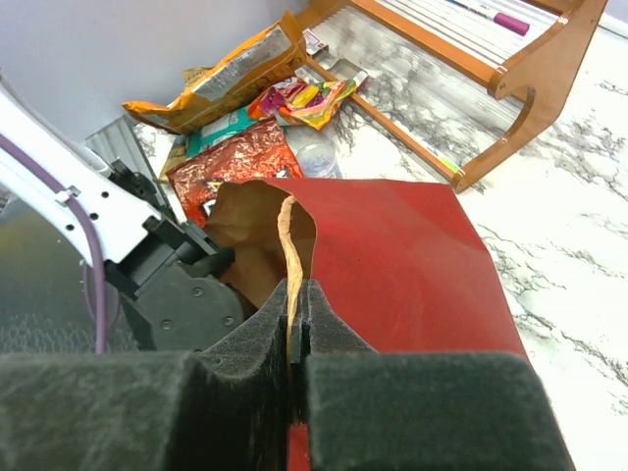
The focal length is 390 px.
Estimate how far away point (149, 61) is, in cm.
73.5
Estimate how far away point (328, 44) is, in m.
0.703
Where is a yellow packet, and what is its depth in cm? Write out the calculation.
Location: (269, 58)
Edges: (149, 124), (304, 37)
Apparent size = √((304 - 149)² + (124 - 37)²) = 178 px
True size ≈ 26.9 cm
Distance = focal length · true size / apparent size = 390 · 26.9 / 178 = 58.9 cm
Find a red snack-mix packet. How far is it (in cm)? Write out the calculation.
Location: (258, 152)
Edges: (179, 199), (287, 145)
Apparent size = √((287 - 179)² + (199 - 145)²) = 121 px
True size ≈ 16.7 cm
Distance = focal length · true size / apparent size = 390 · 16.7 / 121 = 53.8 cm
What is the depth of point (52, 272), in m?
0.636
